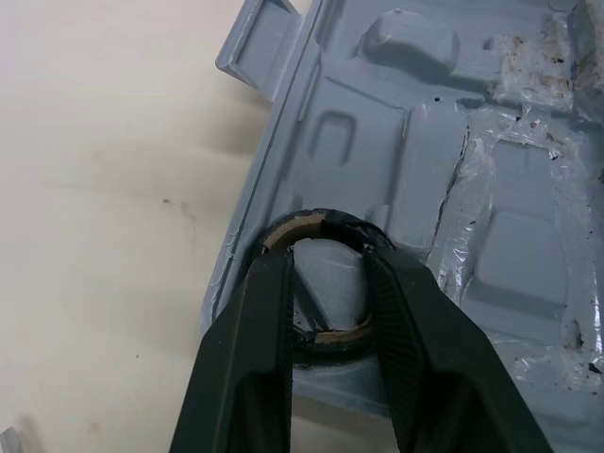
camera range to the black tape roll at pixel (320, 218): 10.4 cm.
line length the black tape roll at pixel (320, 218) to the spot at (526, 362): 6.6 cm.
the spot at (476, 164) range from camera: 11.7 cm.
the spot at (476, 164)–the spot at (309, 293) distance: 6.9 cm.
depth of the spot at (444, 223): 10.9 cm.
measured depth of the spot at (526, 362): 9.5 cm.
